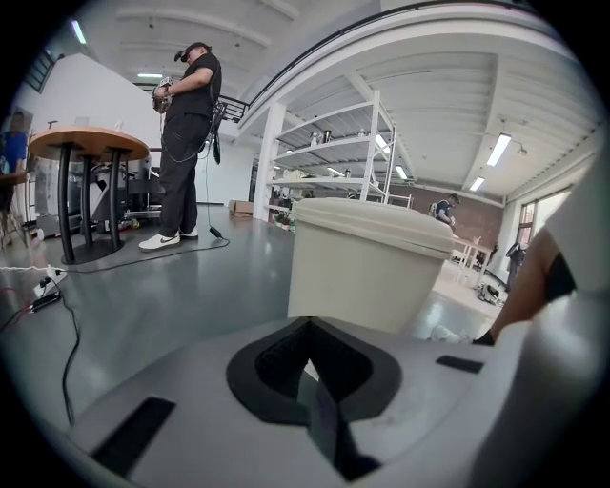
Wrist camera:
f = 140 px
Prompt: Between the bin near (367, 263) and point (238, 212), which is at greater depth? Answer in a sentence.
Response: Comparing how far the bin near (367, 263) and point (238, 212) are from the camera, the farther is point (238, 212).

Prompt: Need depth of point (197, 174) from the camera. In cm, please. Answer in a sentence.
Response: Measured from the camera, point (197, 174) is 408.8 cm away.

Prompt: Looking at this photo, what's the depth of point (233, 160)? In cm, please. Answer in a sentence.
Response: The distance between the lens and point (233, 160) is 470.3 cm.

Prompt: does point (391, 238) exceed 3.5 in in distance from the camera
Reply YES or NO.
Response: YES

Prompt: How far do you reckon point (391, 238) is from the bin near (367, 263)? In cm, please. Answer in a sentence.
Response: Point (391, 238) and the bin near (367, 263) sit about 4.5 cm from each other.

